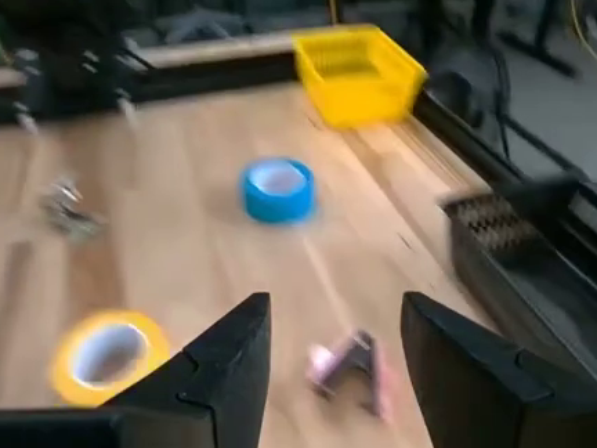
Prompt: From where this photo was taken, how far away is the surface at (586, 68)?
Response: about 274.1 cm

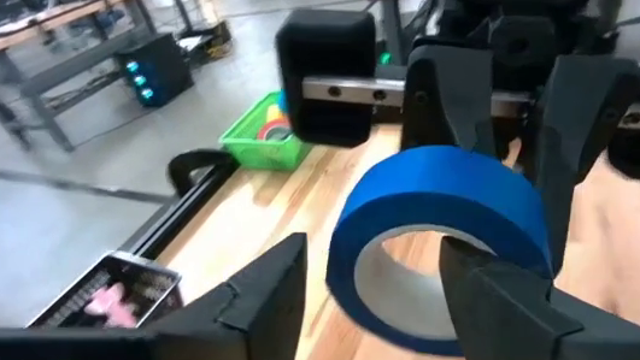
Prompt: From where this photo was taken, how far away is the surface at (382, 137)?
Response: about 56.0 cm

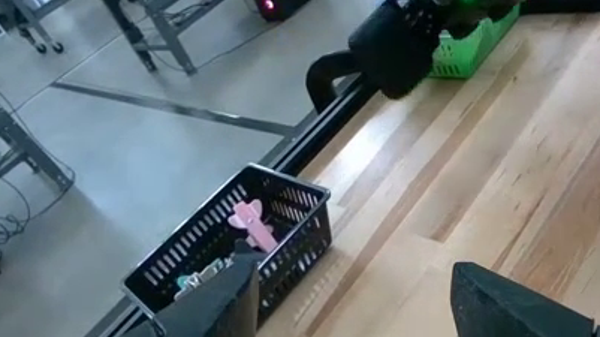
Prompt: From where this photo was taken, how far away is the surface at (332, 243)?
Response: about 40.1 cm

